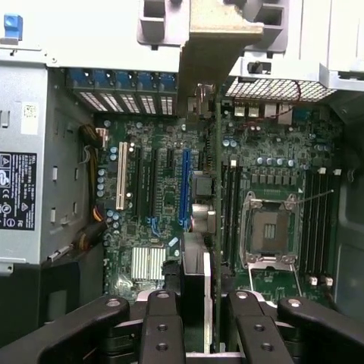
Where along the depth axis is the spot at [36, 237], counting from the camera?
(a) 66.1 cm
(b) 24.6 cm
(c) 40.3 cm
(b)
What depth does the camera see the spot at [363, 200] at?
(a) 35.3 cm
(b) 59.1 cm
(a)
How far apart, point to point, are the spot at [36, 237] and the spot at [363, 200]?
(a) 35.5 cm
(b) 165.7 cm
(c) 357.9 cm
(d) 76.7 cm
(a)
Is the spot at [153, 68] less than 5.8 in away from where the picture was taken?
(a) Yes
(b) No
(b)
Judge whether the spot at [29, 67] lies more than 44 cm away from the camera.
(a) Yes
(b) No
(b)
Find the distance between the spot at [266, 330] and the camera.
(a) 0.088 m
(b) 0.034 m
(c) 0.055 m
(a)
